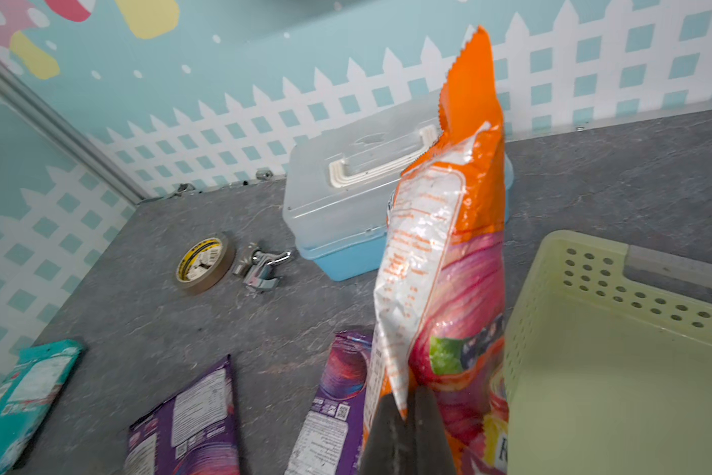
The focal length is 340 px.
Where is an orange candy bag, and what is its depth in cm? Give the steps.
Pixel: (437, 340)
Edges: (375, 284), (504, 282)
Apparent size = √((504 - 375)² + (284 - 282)²) = 129 px
Real size ≈ 3.7 cm
Depth = focal length × real size / apparent size = 340 × 3.7 / 129 = 9.8 cm
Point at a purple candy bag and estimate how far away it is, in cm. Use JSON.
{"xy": [181, 471], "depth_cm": 34.1}
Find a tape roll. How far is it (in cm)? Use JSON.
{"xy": [202, 268], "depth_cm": 54.3}
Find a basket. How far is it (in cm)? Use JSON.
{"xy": [701, 420], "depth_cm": 26.3}
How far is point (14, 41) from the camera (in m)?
0.572
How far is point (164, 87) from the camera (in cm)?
59.9
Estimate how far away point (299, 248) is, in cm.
41.1
